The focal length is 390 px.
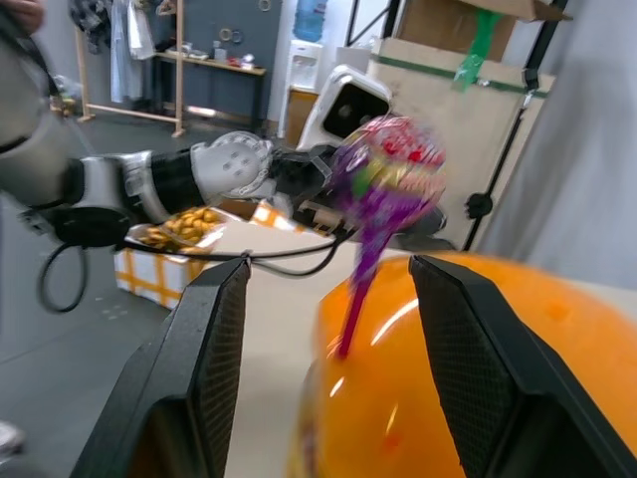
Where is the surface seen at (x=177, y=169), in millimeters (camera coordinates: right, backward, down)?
(-119, -345, -60)

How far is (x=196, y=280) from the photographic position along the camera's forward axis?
0.082 metres

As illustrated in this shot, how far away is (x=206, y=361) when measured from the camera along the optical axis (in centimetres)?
6.3

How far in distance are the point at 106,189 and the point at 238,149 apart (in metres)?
0.114

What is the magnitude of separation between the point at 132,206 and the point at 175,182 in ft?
0.138

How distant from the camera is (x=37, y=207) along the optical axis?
12.03 inches

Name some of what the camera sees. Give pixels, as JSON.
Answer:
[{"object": "purple lollipop", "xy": [386, 164]}]

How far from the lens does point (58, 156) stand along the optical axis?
295mm

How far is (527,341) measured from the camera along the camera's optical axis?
0.215 ft

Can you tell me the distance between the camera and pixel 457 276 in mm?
83

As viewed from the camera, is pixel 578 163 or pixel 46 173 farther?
pixel 578 163

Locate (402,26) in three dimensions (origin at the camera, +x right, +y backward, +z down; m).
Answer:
(0.206, -0.895, -0.485)

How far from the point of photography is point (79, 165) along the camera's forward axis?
12.44 inches

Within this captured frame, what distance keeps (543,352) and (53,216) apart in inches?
13.84

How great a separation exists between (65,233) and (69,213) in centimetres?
1.9

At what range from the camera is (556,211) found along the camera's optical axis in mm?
1085

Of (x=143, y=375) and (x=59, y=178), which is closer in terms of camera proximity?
(x=143, y=375)

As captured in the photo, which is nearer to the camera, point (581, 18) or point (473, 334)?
point (473, 334)
